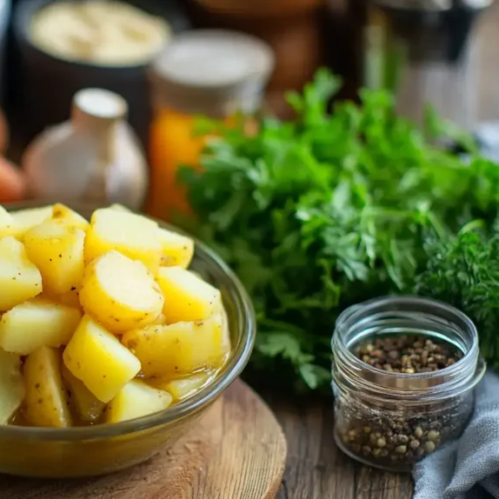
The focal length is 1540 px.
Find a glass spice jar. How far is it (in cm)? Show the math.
Location: (402, 378)
Opposite edges: (378, 467), (426, 298)
Size in the image = sqrt((426 - 378)^2 + (467 - 298)^2) = 176 px
Physical size: about 7.9 cm
Distance = focal length * physical size / size in the image = 1540 * 7.9 / 176 = 69.1 cm
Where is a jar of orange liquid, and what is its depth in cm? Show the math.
Location: (196, 95)
Opposite edges: (145, 211), (233, 31)
Size in the image = sqrt((233 - 145)^2 + (211 - 31)^2) = 200 px
Physical size: about 11.3 cm
Distance = focal length * physical size / size in the image = 1540 * 11.3 / 200 = 87.0 cm
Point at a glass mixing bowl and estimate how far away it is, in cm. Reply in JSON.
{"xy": [56, 439], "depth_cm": 62.6}
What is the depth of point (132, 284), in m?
0.647
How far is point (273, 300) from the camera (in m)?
0.755
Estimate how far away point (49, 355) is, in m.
0.648
